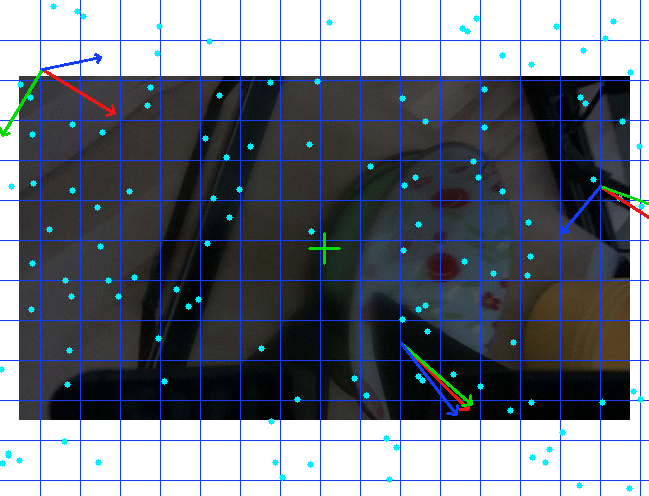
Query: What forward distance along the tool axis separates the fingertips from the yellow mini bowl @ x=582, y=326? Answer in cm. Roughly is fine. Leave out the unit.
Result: 10
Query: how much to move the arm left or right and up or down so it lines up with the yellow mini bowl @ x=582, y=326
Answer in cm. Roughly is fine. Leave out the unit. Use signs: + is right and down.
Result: [+18, +8]
